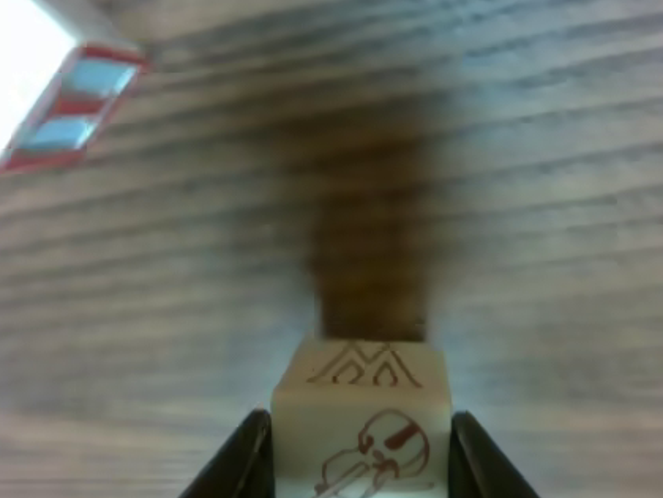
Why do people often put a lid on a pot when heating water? The lid keeps heat in, so the water boils sooner.
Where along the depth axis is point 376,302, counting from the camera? approx. 12.2 cm
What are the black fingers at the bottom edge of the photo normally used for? They are used for gripping and holding objects.
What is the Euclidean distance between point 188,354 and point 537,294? approx. 8.7 cm
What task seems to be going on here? A gripper seems to be picking up or moving a small block with drawings on it.
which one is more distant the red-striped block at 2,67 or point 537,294 point 537,294
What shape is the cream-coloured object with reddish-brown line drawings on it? Roughly a cube
